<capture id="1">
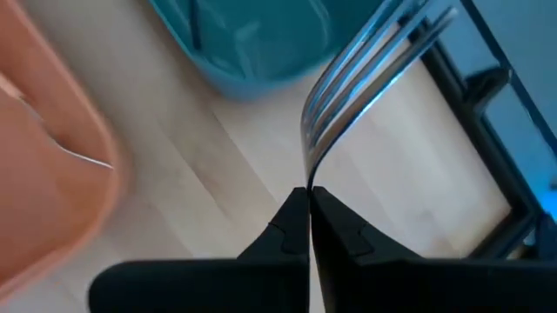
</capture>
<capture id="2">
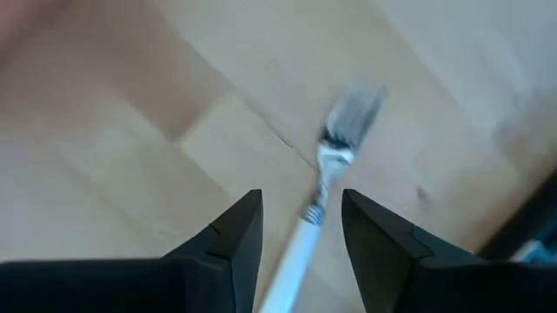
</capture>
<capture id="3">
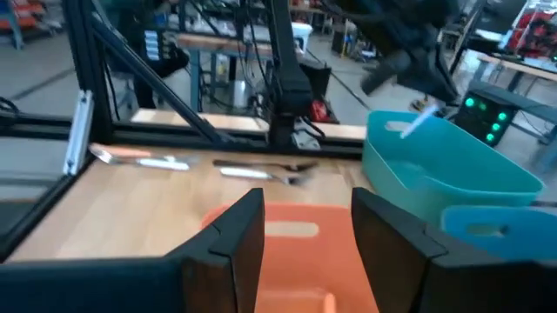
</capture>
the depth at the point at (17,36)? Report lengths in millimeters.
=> 3372 millimetres
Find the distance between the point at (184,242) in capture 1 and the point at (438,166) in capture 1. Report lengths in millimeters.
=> 289 millimetres
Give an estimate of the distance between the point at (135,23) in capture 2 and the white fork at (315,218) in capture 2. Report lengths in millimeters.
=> 152 millimetres
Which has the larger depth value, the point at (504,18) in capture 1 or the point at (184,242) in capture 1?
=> The point at (504,18) in capture 1
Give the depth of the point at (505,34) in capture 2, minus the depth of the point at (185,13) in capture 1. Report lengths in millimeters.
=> -101 millimetres
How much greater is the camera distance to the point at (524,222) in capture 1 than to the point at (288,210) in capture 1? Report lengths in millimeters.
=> 258 millimetres
